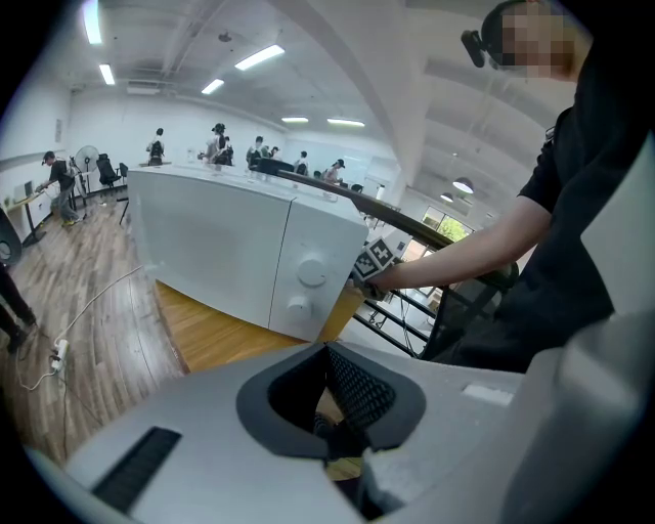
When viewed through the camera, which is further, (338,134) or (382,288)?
(338,134)

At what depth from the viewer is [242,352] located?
236 millimetres

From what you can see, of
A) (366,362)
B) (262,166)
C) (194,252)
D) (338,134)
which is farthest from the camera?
(338,134)

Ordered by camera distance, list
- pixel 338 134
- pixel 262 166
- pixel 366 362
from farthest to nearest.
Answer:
pixel 338 134
pixel 262 166
pixel 366 362

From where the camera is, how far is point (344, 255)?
7.58 inches

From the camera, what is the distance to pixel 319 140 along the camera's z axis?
3919 mm

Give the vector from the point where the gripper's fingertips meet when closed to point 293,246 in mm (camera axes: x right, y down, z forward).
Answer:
(-50, -75, 82)

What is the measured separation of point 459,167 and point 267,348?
15.946 feet

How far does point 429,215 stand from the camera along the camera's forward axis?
406.9 centimetres

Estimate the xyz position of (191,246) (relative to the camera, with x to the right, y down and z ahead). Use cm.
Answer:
(-21.8, -2.8, 20.4)

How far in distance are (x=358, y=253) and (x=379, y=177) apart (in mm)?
4679

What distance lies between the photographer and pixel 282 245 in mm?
193

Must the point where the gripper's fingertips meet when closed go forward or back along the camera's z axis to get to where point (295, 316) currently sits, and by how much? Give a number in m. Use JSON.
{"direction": "forward", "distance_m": 0.123}

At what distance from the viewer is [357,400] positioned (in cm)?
6.7

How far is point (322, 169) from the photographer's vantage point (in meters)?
4.173

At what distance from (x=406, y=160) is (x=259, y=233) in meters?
4.929

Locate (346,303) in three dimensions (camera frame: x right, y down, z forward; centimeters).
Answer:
(5.9, 11.9, 44.7)

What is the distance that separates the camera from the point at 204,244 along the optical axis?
20.1 cm

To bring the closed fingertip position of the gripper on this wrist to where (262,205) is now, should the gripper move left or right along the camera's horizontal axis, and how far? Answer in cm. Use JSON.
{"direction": "left", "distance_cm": 8.4}

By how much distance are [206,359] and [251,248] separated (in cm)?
21.2

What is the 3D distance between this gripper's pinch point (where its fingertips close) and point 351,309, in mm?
341

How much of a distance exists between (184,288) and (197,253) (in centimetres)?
11.3

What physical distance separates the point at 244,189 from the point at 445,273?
0.416 m

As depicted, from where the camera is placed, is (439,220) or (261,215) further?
(439,220)

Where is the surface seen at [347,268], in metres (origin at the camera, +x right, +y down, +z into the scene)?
(0.027, 0.007, 0.201)

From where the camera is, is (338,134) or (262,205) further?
(338,134)

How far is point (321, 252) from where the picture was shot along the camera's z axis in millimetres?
193
